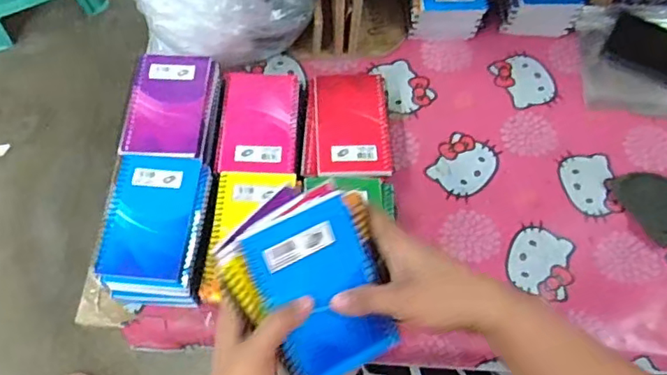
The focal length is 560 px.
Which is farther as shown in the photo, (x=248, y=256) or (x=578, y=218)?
(x=578, y=218)

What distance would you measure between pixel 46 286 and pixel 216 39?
91.1 centimetres

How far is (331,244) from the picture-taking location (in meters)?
0.415

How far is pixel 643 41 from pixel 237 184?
600mm

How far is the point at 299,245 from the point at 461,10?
439mm

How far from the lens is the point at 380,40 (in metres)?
0.710

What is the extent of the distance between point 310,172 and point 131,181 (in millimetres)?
189

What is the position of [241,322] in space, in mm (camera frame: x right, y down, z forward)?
(-70, 102, 422)

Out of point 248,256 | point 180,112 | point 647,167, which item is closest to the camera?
point 248,256

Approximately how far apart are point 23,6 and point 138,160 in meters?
1.165

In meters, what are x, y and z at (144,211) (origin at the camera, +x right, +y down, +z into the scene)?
(-0.192, 0.025, 0.567)

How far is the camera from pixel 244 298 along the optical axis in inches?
16.23

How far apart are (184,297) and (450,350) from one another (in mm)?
279

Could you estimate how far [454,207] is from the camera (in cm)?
64.0

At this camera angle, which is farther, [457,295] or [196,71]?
[196,71]

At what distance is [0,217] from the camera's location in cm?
134.2

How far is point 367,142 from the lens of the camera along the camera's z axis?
0.632 m

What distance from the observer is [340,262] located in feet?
1.383

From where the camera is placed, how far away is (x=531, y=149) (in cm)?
67.2

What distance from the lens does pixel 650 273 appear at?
0.612 metres

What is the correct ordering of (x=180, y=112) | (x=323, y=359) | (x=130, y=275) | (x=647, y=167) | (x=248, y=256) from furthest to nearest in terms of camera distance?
(x=647, y=167)
(x=180, y=112)
(x=130, y=275)
(x=323, y=359)
(x=248, y=256)

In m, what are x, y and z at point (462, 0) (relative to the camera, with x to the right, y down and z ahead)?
(0.161, -0.233, 0.691)

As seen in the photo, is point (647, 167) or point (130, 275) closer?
point (130, 275)
